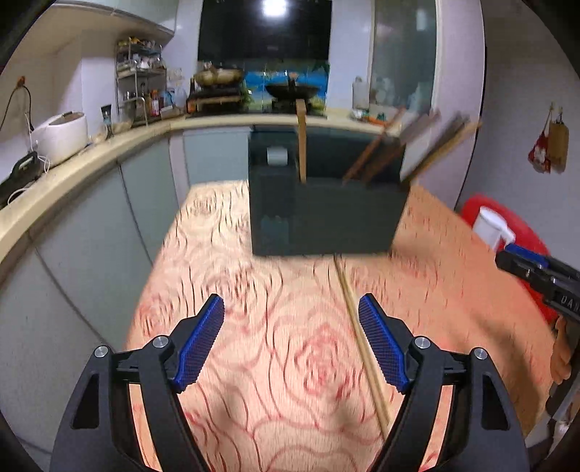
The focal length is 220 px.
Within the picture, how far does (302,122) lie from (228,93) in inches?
42.47

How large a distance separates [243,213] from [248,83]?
134.5 centimetres

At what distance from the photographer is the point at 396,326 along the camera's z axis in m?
0.082

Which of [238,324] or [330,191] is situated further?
[330,191]

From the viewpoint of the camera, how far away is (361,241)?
30.7cm

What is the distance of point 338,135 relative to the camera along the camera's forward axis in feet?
0.830

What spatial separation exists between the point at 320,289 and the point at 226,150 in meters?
0.970

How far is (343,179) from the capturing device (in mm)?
279

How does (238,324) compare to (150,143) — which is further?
(150,143)

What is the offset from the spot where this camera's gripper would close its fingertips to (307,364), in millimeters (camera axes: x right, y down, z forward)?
(17, 83, 60)

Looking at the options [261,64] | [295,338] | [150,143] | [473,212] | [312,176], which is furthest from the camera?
[261,64]

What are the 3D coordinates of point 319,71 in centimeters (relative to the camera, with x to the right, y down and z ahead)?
(20.9, -117.8, 122.2)

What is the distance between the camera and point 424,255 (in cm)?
33.2

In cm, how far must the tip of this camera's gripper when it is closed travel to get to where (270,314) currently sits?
11.8

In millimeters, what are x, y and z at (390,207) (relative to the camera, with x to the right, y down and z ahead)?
(134, -44, 274)

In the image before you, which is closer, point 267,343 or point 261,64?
point 267,343

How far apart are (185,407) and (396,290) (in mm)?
279

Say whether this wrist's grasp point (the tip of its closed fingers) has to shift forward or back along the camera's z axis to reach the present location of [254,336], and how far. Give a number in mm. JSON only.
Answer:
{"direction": "forward", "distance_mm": 82}

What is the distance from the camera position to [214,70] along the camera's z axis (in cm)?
87.7

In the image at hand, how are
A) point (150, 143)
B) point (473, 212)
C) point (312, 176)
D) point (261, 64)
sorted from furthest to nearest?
point (261, 64), point (150, 143), point (473, 212), point (312, 176)

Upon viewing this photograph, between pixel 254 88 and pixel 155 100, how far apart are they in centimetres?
67.6

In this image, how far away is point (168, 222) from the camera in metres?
1.040

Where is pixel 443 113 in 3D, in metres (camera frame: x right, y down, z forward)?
(0.671, -0.557, 0.682)

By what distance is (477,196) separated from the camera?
27.68 inches

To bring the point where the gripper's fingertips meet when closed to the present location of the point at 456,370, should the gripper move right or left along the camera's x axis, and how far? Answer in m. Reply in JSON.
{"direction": "right", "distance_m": 0.062}

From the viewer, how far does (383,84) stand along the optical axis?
1.082 meters

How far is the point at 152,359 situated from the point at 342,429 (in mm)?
170
